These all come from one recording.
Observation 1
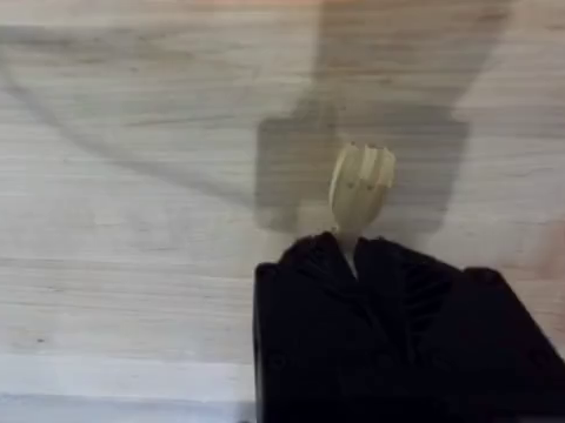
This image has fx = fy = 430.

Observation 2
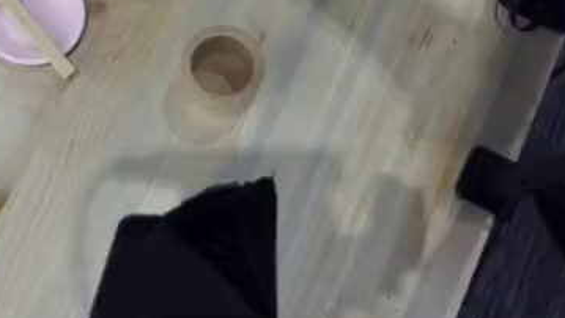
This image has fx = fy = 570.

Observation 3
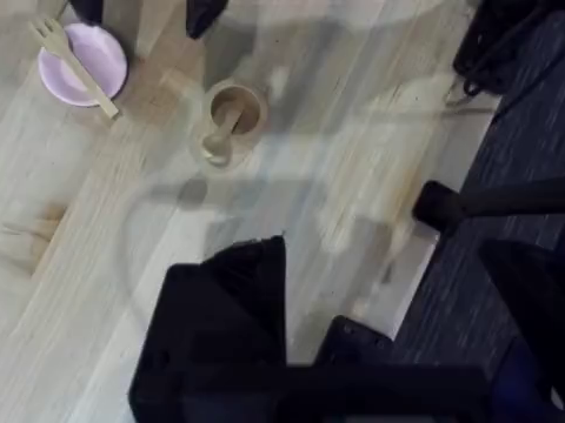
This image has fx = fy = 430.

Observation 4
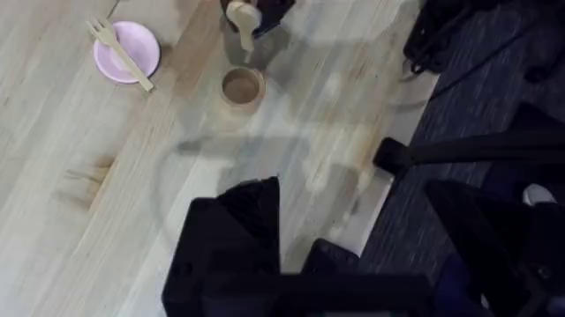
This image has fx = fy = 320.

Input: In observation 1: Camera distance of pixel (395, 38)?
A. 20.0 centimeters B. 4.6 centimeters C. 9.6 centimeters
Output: A.
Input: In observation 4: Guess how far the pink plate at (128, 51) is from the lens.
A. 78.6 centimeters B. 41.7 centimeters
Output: B.
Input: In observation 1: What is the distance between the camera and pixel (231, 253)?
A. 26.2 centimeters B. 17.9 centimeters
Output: A.
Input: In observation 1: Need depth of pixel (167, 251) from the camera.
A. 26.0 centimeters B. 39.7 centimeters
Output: A.
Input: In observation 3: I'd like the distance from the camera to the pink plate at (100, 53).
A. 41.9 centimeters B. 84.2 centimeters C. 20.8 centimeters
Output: A.
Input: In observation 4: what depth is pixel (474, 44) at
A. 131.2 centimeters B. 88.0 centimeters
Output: A.
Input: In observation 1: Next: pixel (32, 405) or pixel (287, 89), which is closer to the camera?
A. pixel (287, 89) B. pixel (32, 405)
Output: A.
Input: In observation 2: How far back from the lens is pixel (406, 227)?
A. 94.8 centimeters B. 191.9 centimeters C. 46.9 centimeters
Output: C.
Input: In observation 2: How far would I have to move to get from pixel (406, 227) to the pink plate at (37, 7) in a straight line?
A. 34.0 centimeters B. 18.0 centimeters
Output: A.
